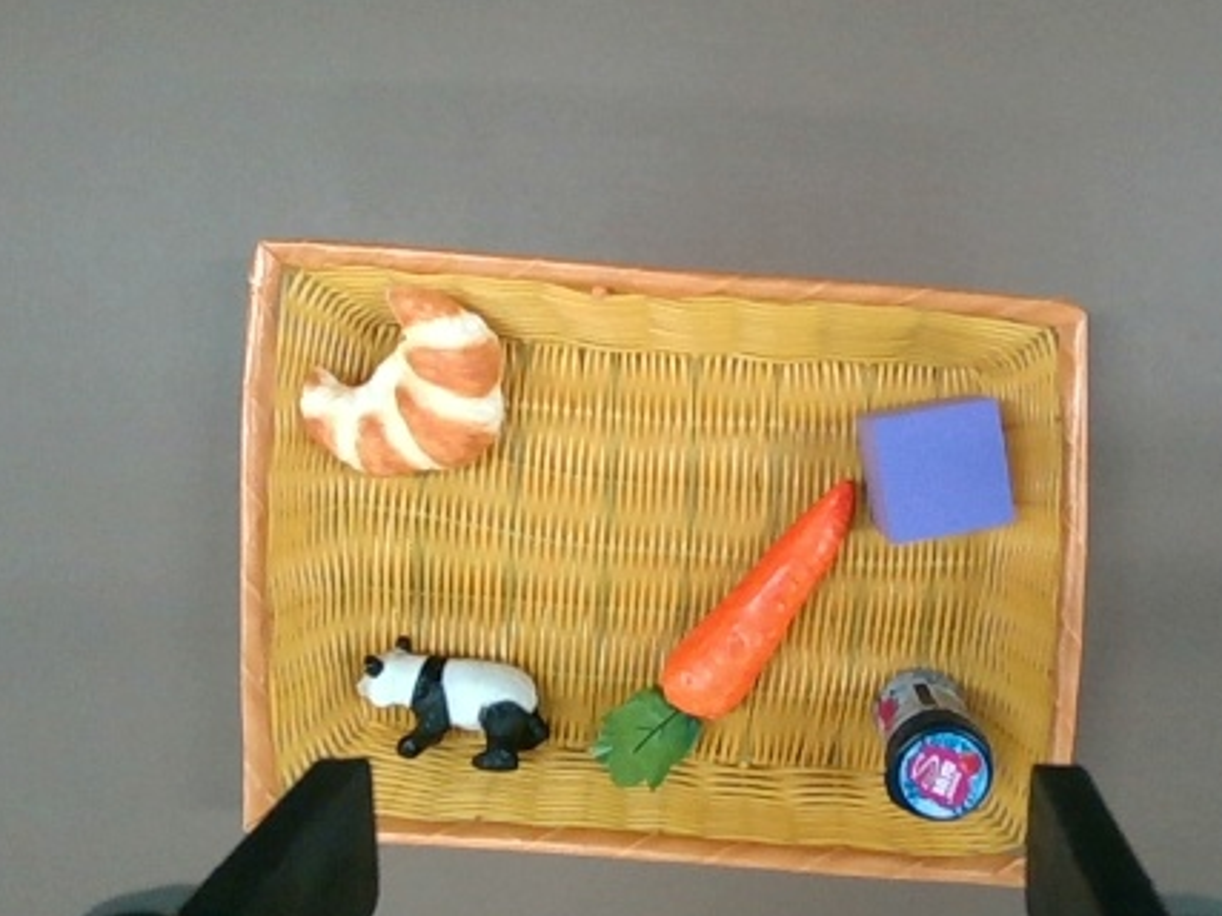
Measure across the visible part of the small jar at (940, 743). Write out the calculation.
Actual span ≈ 4.4 cm
Edges: (887, 752), (983, 737)
Apparent span = sqrt((983 - 887)^2 + (752 - 737)^2) = 97 px
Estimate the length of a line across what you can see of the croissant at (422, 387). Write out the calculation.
Actual span ≈ 9.5 cm
Edges: (352, 465), (483, 321)
Apparent span = sqrt((483 - 352)^2 + (465 - 321)^2) = 195 px
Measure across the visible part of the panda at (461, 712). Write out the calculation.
Actual span ≈ 9.7 cm
Edges: (358, 684), (545, 736)
Apparent span = sqrt((545 - 358)^2 + (736 - 684)^2) = 194 px
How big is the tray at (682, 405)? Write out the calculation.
Actual span ≈ 39.5 cm
Edges: (245, 533), (1081, 595)
Apparent span = sqrt((1081 - 245)^2 + (595 - 533)^2) = 838 px
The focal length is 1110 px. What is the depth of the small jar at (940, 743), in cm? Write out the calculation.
Distance from the camera = focal length * actual span / apparent span = 1110 * 4.4 / 97 = 50.4 cm
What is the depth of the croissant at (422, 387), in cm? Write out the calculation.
Distance from the camera = focal length * actual span / apparent span = 1110 * 9.5 / 195 = 54.1 cm
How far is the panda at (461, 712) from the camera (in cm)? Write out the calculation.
Distance from the camera = focal length * actual span / apparent span = 1110 * 9.7 / 194 = 55.5 cm
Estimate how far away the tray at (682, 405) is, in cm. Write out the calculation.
Distance from the camera = focal length * actual span / apparent span = 1110 * 39.5 / 838 = 52.3 cm
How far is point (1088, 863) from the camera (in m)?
0.122
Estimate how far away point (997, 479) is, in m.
0.521
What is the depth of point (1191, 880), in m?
0.603
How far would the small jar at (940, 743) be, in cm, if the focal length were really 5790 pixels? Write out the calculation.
Distance from the camera = focal length * actual span / apparent span = 5790 * 4.4 / 97 = 262.6 cm
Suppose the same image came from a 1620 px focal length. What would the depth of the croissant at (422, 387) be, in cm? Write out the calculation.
Distance from the camera = focal length * actual span / apparent span = 1620 * 9.5 / 195 = 78.9 cm
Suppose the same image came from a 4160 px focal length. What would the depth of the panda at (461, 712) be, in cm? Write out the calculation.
Distance from the camera = focal length * actual span / apparent span = 4160 * 9.7 / 194 = 208.0 cm
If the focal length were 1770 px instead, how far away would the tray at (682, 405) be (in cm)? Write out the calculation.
Distance from the camera = focal length * actual span / apparent span = 1770 * 39.5 / 838 = 83.4 cm
